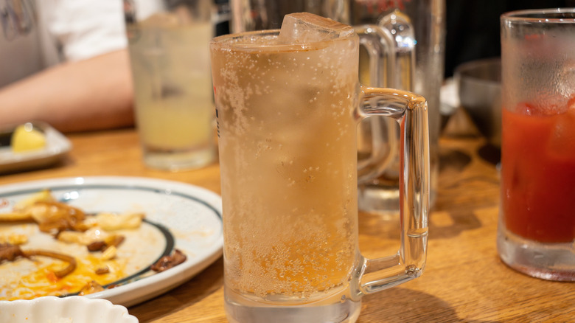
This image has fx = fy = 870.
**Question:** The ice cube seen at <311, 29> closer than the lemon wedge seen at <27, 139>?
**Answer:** Yes

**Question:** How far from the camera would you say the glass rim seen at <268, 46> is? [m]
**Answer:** 0.437

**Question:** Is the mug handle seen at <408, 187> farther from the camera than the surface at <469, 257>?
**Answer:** No

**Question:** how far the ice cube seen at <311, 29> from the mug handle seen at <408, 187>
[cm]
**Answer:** 10.0

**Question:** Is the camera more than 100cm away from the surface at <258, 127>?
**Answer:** No

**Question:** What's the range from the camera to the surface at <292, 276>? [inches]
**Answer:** 18.2

